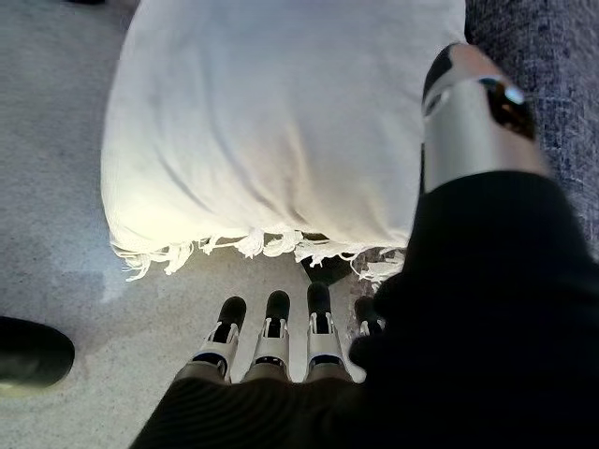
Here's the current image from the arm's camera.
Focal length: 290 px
Find the distance between pixel 147,264 and the camera. In centimetres, please. Return JSON. -> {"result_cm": 33.9}
How far is pixel 290,263 from pixel 147,264, in centimetres? Return JSON. -> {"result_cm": 19.4}
Is the camera more than 20 centimetres away from pixel 340,87? Return JSON. -> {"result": false}
What distance is pixel 257,195 from the camera at, in centimetres? Return JSON. -> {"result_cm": 19.3}
What is the distance between the camera and pixel 290,263, in centimetres? Return JSON. -> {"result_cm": 43.7}
